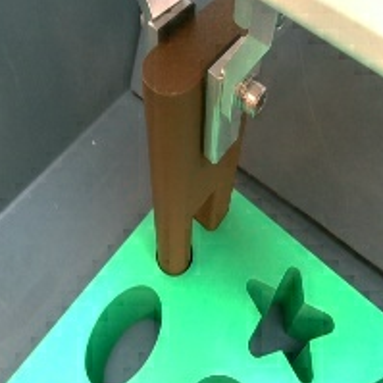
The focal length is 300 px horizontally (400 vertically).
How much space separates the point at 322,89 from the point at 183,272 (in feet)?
0.557

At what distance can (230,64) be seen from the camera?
0.109 m

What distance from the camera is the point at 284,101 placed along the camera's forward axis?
0.914ft

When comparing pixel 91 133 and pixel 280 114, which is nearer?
pixel 280 114

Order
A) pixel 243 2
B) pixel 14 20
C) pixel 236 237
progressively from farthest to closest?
pixel 14 20, pixel 236 237, pixel 243 2

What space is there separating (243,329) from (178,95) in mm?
132

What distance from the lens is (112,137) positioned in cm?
33.5

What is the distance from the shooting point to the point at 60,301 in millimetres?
249

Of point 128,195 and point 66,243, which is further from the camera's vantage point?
point 128,195

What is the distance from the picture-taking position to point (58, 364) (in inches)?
7.12

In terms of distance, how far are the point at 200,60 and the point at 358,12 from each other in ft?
0.195

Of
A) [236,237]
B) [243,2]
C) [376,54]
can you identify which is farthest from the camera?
[236,237]

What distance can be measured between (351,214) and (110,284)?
0.202 metres

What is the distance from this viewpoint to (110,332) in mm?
217

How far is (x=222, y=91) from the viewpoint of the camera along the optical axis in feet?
0.366

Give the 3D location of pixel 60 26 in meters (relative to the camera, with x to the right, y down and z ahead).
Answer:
(-0.126, -0.120, 0.280)

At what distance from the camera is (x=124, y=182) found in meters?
0.306

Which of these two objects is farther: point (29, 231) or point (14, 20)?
point (29, 231)

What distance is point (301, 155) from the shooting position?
275 mm

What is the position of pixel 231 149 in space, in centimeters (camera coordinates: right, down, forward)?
(2.2, -1.7, 16.6)

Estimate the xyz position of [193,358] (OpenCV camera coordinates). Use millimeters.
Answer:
(1, 77, 184)

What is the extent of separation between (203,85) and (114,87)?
26.5 centimetres

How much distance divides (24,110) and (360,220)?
1.022 feet
